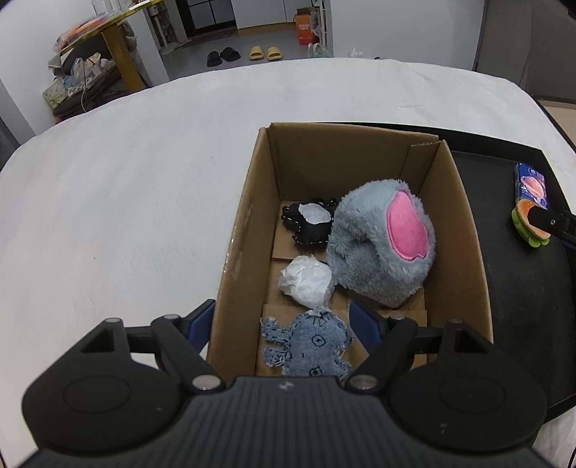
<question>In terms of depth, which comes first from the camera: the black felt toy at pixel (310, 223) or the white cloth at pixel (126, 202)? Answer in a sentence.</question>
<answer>Weighing the black felt toy at pixel (310, 223) against the white cloth at pixel (126, 202) for camera distance, the nearer is the black felt toy.</answer>
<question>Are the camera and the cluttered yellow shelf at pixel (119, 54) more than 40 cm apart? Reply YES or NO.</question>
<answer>YES</answer>
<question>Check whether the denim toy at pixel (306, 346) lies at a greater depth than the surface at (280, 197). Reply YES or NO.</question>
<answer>NO</answer>
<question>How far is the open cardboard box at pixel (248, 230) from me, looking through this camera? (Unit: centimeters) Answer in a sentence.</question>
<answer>The open cardboard box at pixel (248, 230) lies at roughly 15.8 cm from the camera.</answer>
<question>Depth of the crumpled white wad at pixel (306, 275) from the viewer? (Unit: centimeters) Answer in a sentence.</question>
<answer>The crumpled white wad at pixel (306, 275) has a depth from the camera of 18.3 cm.</answer>
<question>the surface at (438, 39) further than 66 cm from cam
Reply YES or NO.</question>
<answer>YES</answer>
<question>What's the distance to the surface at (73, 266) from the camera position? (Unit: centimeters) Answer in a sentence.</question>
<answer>The distance between the lens and the surface at (73, 266) is 26.9 cm.</answer>
